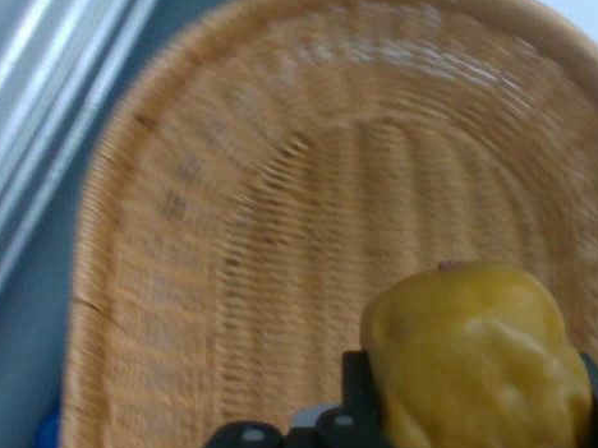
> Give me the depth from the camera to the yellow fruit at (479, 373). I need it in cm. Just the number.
14.5
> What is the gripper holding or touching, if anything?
A lumpy yellow fruit or vegetable
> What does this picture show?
A dark gripper holds a lumpy, shiny yellow object that looks like a fruit or vegetable over an empty-looking tan wicker basket.
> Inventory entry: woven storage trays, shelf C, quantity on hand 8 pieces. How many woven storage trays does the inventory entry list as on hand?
The entry lists 8 pieces on hand.
